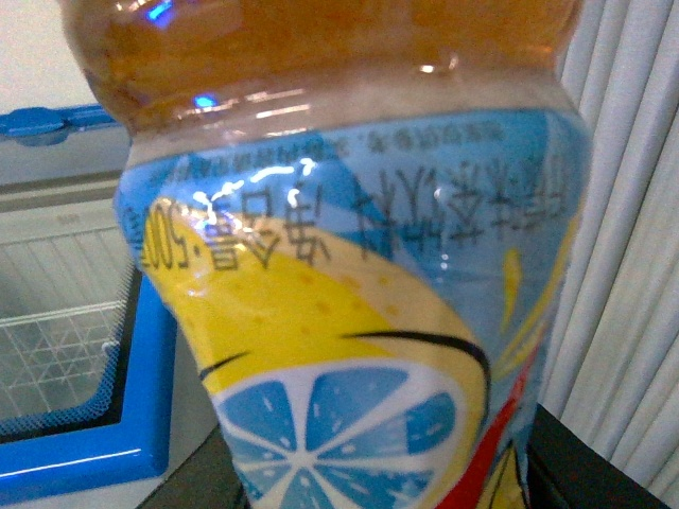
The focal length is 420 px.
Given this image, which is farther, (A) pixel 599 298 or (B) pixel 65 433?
(A) pixel 599 298

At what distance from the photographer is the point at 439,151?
55mm

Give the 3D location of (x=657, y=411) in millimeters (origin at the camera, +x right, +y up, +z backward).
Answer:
(283, -136, -373)

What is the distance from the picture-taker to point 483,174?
56 mm

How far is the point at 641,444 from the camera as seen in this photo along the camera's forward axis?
39.5 cm

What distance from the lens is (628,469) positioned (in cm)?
41.6

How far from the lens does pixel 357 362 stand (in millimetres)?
56

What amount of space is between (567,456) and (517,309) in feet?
0.082

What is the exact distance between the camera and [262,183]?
5.5 centimetres

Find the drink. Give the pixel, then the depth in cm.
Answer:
(350, 276), 5.5 cm

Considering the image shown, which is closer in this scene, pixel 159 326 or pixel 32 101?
pixel 159 326

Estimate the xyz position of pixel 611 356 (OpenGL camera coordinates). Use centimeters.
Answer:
(26.3, -9.4, -40.5)

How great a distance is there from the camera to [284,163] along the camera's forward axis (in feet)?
0.181

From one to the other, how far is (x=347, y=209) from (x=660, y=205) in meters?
0.372

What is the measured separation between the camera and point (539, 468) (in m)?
0.065

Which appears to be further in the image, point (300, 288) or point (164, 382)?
point (164, 382)

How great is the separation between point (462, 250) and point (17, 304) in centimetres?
95.0

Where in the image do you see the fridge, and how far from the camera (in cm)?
[86, 451], 23.7 cm

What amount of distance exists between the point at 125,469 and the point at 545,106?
266mm
